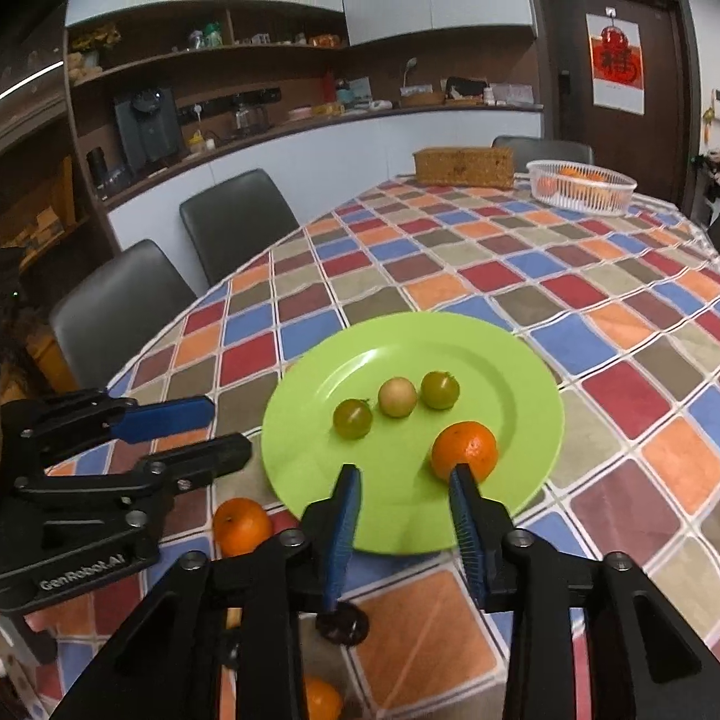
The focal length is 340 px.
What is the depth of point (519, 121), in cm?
129.3
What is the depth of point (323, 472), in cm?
21.9
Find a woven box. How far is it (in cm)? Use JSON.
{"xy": [464, 166], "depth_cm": 72.0}
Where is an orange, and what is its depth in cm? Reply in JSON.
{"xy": [465, 450], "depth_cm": 18.8}
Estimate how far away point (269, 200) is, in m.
0.972
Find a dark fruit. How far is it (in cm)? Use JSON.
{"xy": [343, 622], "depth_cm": 13.8}
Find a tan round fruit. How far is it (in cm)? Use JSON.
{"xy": [397, 396], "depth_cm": 24.2}
